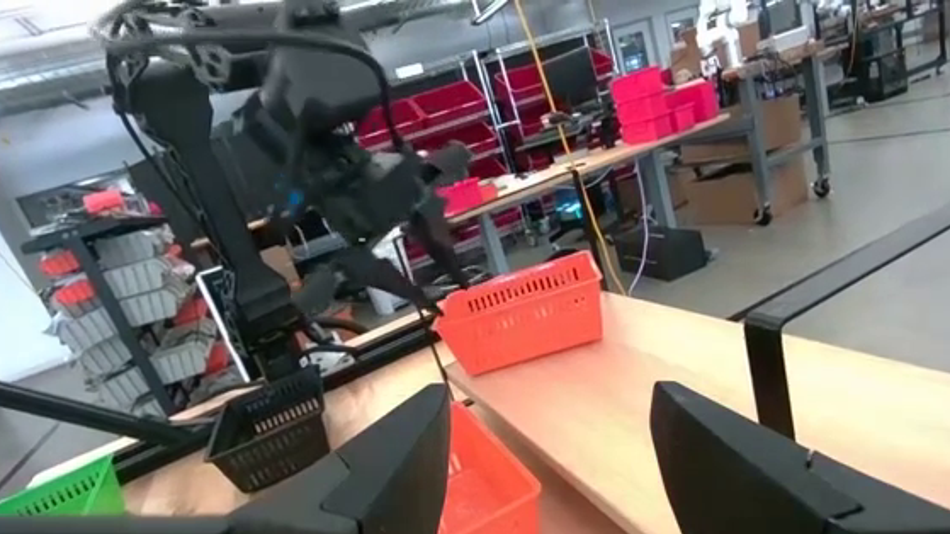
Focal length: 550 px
Current distance from fingertips to the orange basket at [519, 317]?
=> 37.3 cm
